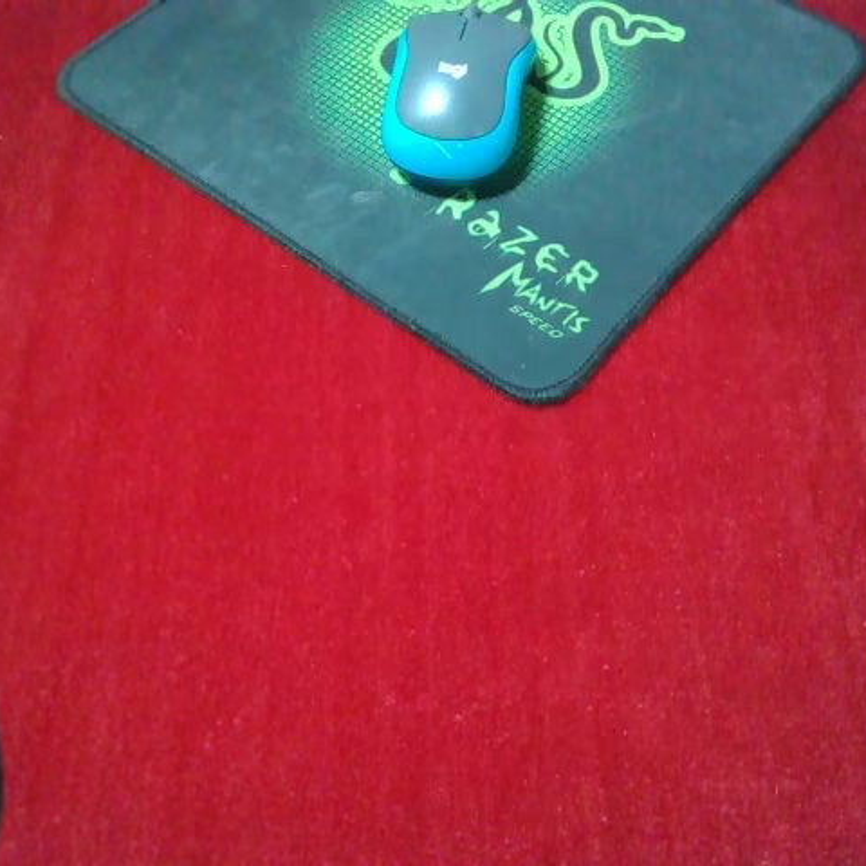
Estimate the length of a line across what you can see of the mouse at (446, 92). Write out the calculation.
True size ≈ 5.4 cm
Edge pixels: (388, 80), (520, 109)
Apparent size = √((520 − 388)² + (109 − 80)²) = 135 px
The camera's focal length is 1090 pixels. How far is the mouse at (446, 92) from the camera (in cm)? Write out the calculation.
Distance from the camera = focal length × true size / apparent size = 1090 × 5.4 / 135 = 43.6 cm
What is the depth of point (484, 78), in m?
0.43
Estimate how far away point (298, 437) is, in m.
0.39
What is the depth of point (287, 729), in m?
0.34
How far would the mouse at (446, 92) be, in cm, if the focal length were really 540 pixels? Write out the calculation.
Distance from the camera = focal length × true size / apparent size = 540 × 5.4 / 135 = 21.6 cm
